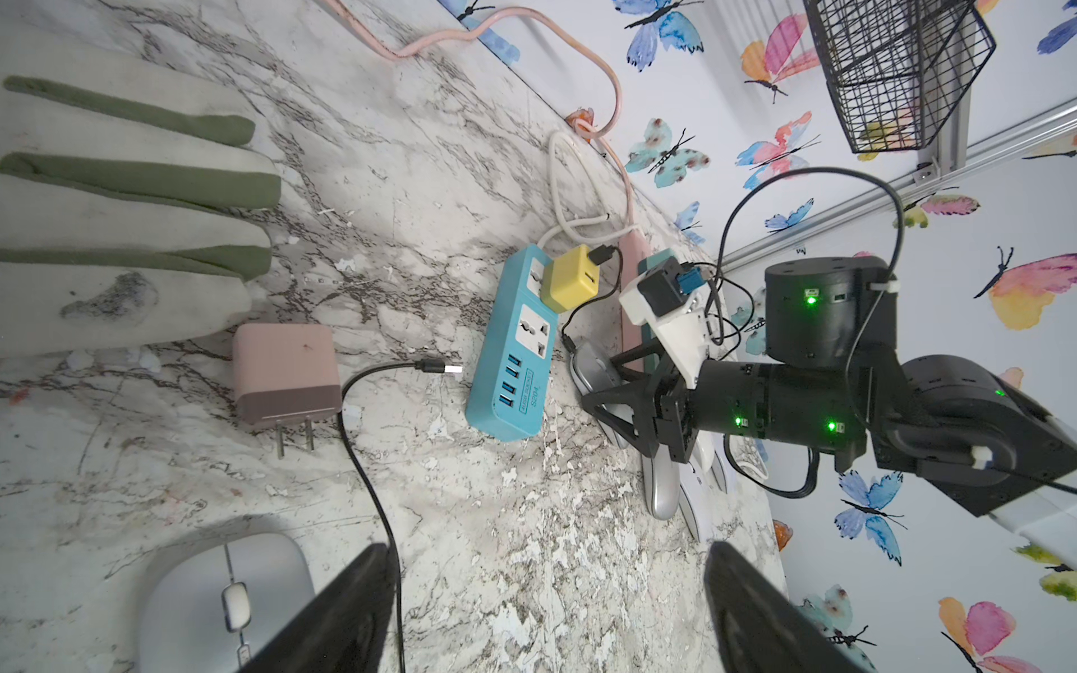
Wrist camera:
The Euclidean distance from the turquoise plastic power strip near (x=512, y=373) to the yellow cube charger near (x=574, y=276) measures 9 cm.
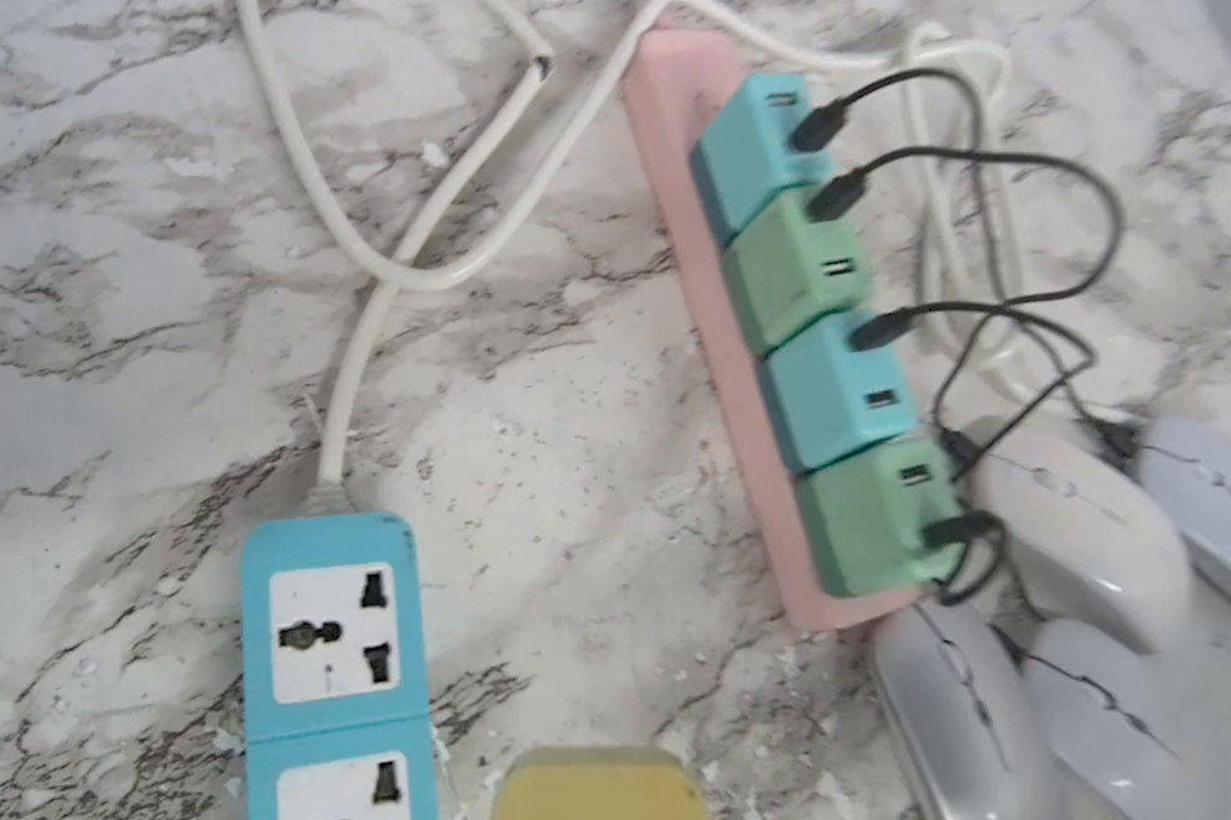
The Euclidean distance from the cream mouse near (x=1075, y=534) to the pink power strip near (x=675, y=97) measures 23 cm.
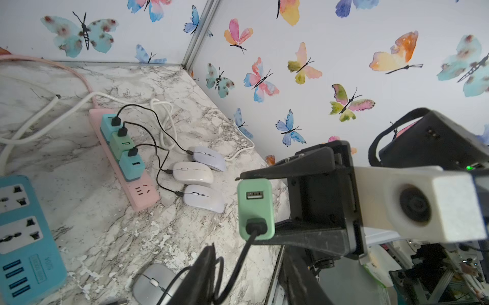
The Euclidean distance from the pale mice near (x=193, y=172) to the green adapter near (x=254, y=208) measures 35 cm.
